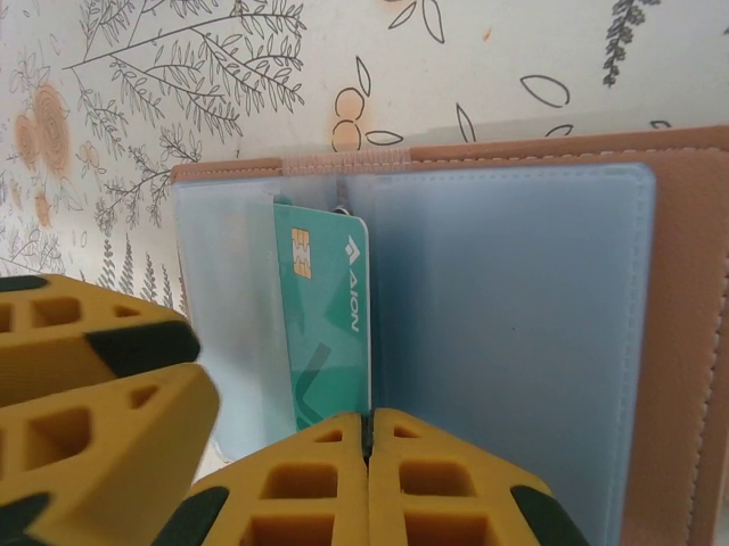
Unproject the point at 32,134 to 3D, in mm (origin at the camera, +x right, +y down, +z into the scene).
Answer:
(-184, -76, 245)

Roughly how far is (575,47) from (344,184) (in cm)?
5.7

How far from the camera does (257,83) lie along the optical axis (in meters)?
0.127

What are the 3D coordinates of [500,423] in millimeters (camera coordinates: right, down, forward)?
(29, 33, 97)

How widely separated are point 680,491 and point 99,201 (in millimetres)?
234

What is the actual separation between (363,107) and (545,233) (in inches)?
2.06

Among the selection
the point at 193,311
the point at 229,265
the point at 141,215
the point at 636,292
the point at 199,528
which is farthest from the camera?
the point at 141,215

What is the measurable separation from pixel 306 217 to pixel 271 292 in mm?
30

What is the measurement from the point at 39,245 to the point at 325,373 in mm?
266

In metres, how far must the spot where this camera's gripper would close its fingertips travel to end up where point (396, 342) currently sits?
0.025

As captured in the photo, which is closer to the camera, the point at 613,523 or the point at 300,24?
the point at 613,523

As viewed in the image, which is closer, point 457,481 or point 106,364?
point 457,481

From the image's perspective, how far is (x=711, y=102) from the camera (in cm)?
6.7

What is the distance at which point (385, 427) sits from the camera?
82 millimetres

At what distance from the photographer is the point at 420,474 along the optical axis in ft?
0.235

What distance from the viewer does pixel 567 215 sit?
0.079 m

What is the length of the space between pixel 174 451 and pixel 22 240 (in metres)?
0.288

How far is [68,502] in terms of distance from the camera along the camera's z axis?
2.76 inches

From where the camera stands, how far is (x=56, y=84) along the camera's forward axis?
21.2 centimetres

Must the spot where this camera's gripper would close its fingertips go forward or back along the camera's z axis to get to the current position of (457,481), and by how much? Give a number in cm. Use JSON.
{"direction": "back", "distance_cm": 2.3}

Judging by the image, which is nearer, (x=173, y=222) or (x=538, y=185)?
(x=538, y=185)

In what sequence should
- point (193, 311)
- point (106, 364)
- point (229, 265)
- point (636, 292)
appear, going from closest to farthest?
point (636, 292), point (106, 364), point (229, 265), point (193, 311)

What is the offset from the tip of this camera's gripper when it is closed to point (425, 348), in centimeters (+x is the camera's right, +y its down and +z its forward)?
(1.3, -1.6, 1.1)

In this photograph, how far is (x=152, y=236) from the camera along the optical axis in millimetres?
184

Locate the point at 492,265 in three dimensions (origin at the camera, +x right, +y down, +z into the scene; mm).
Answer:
(25, -1, 89)

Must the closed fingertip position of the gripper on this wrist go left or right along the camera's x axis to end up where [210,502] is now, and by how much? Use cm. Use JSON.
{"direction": "left", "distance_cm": 2.1}

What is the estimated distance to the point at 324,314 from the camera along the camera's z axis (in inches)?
3.84
